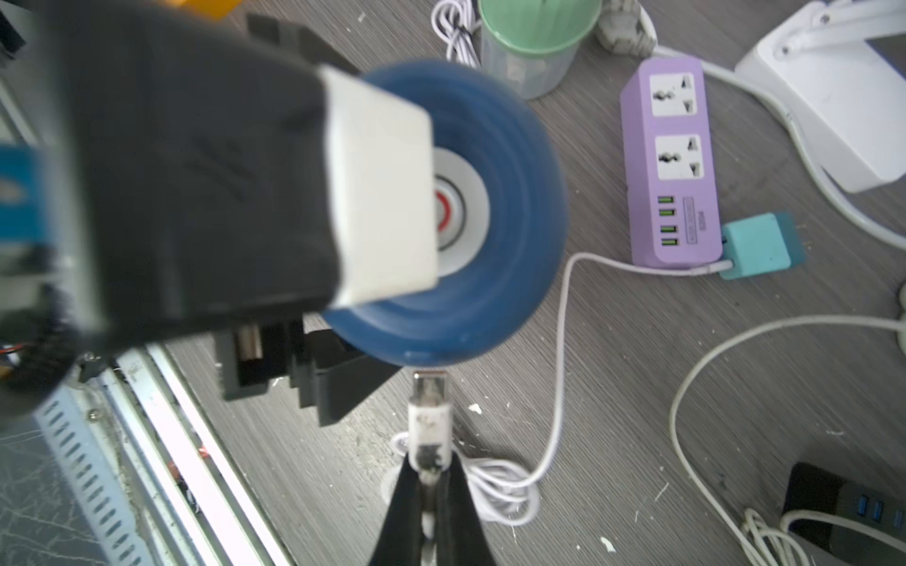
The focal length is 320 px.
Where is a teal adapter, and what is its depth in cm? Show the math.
Location: (760, 245)
Edges: (753, 216), (765, 273)
Size in the image = sqrt((765 - 753)^2 + (273 - 216)^2) = 58 px
True size: about 4.1 cm
Depth = focal length * true size / size in the image = 320 * 4.1 / 58 = 22.6 cm
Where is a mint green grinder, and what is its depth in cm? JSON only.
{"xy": [534, 39], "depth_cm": 22.0}
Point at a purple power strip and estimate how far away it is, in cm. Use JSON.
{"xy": [669, 166], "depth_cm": 24.3}
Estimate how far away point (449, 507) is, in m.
0.072
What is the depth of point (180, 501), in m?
0.282
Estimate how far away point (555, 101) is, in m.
0.291
